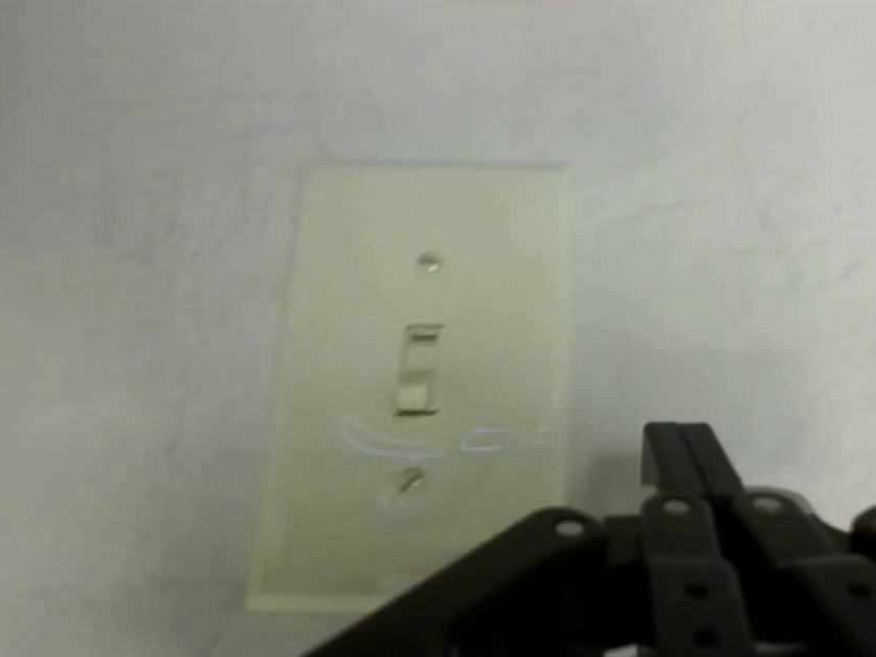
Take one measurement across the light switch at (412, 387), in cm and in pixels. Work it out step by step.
Physical size ≈ 8.0 cm
Edge pixels: (276, 384), (568, 392)
Size in the image = √((568 - 276)² + (392 - 384)²) = 292 px
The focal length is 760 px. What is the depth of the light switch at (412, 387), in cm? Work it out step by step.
Depth = focal length · physical size / size in the image = 760 · 8.0 / 292 = 20.8 cm
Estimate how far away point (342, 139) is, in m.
0.225
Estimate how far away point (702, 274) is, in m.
0.214
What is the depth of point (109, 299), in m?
0.214
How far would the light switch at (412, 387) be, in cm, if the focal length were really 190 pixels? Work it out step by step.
Depth = focal length · physical size / size in the image = 190 · 8.0 / 292 = 5.2 cm
